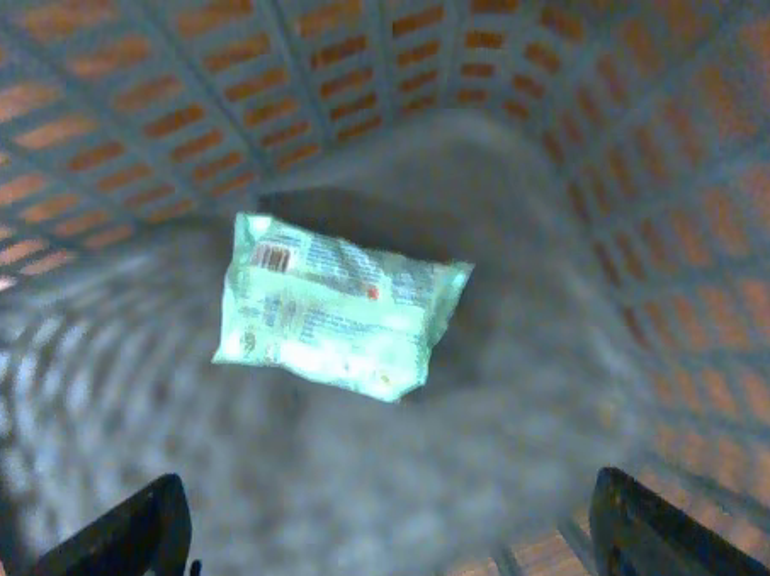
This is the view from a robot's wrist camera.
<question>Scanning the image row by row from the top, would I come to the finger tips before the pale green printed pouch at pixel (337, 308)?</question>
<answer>No.</answer>
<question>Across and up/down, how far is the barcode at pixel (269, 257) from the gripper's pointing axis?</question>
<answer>Aligning the claw with the barcode at pixel (269, 257) in the gripper frame takes 6.5 cm to the left and 3.1 cm down.</answer>
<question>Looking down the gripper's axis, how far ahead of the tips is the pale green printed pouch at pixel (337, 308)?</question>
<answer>Approx. 17.9 cm.</answer>
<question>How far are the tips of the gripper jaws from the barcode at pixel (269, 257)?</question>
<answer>About 21.1 cm.</answer>
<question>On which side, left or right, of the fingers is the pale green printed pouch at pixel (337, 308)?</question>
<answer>It's left for the pale green printed pouch at pixel (337, 308).</answer>
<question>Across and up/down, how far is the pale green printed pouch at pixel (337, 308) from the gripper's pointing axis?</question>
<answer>The sideways and vertical offset from the gripper's axis to the pale green printed pouch at pixel (337, 308) is 2.9 cm to the left and 5.1 cm down.</answer>
